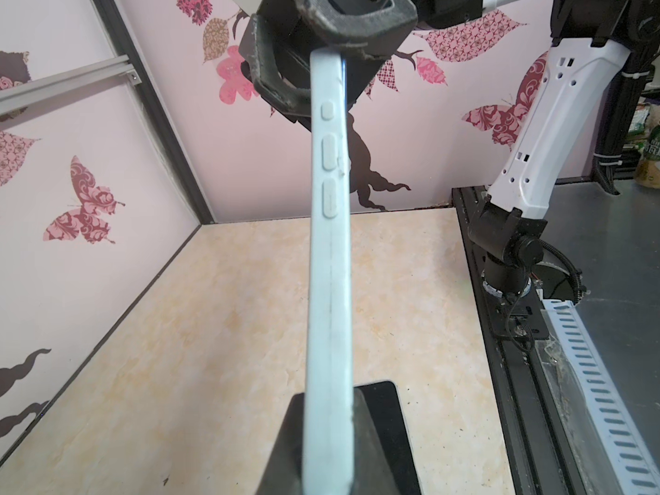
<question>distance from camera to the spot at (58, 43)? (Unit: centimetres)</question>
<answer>59.2 cm</answer>
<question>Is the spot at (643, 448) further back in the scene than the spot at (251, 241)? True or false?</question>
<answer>False</answer>
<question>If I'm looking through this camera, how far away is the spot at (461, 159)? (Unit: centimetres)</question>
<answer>73.6 cm</answer>
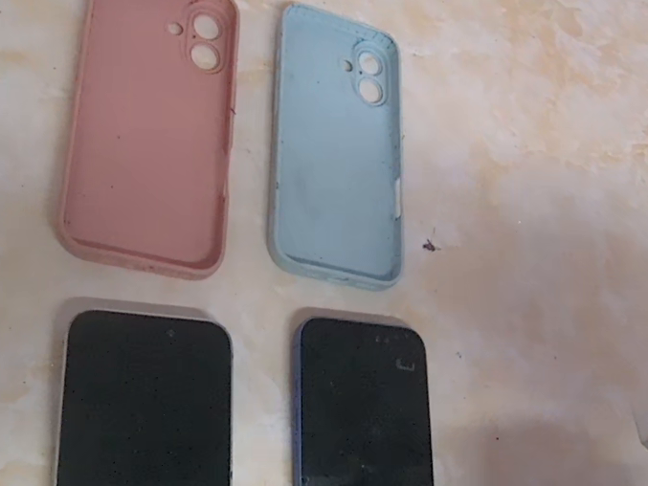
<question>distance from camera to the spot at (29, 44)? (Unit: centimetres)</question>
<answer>30.6 cm</answer>
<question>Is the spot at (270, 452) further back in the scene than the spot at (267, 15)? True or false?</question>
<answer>False</answer>
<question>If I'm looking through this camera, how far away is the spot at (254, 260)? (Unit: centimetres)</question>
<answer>31.5 cm</answer>
